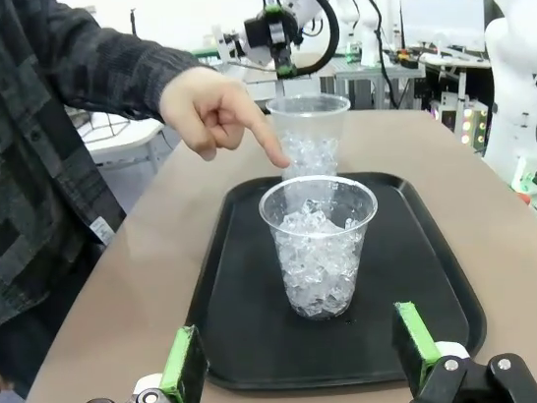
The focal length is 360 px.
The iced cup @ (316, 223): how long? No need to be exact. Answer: 12 centimeters
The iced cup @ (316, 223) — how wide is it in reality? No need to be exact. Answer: 7 centimeters
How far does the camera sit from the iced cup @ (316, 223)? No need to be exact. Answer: 30 centimeters
